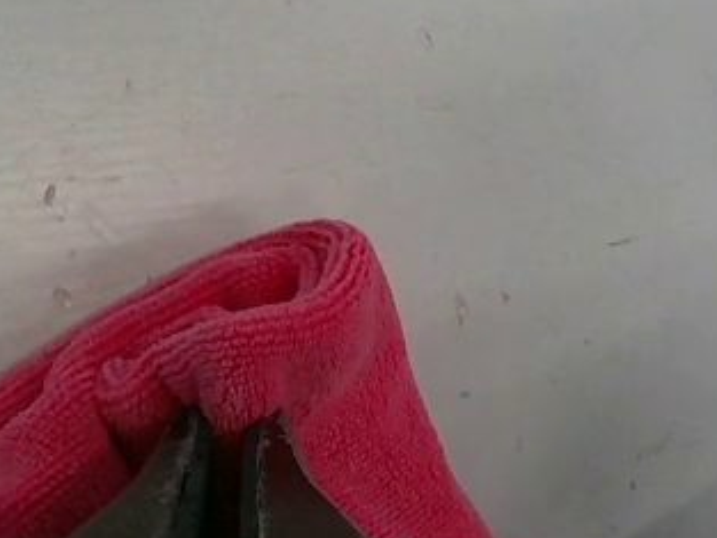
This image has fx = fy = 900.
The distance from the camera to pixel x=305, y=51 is 195 millimeters.
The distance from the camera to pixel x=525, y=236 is 231 millimeters.
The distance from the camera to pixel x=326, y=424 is 154 millimeters.
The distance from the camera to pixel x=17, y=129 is 156 millimeters.
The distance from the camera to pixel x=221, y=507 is 101 millimeters.
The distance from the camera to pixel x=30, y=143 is 157 millimeters.
